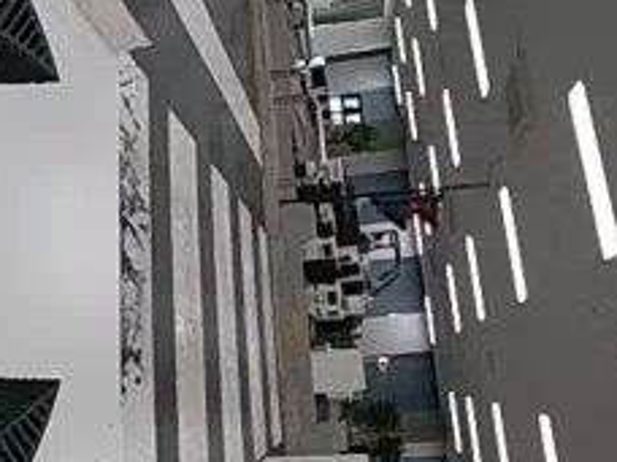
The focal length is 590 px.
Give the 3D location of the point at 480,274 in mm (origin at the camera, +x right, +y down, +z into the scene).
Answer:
(2395, 608, 8457)

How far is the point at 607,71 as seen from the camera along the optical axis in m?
3.878

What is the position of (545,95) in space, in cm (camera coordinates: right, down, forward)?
(198.5, -114.4, 508.8)

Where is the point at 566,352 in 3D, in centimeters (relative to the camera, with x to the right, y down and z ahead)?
(220.8, 104.7, 521.1)

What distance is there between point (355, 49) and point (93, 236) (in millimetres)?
11713

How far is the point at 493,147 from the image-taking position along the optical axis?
6.965 meters

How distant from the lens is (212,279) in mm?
4025

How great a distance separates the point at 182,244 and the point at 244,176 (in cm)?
229.7

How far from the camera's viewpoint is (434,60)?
9.849 m

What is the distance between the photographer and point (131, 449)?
239.4cm

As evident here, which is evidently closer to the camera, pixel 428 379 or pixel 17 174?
pixel 17 174

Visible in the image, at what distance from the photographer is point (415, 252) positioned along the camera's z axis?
13208mm

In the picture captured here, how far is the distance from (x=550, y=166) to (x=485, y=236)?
106.97 inches

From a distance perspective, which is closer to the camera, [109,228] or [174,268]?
[109,228]

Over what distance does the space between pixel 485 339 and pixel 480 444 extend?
7.015ft

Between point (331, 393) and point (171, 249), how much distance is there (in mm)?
6082

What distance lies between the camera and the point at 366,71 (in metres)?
11.628

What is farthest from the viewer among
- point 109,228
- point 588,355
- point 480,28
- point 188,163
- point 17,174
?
point 480,28

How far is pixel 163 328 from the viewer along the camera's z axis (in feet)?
9.600

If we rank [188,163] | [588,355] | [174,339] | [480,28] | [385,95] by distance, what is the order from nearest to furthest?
[174,339] < [188,163] < [588,355] < [480,28] < [385,95]

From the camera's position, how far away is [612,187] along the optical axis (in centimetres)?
397.8

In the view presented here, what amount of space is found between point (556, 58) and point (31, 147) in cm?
496.2

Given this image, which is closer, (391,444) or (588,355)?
(588,355)
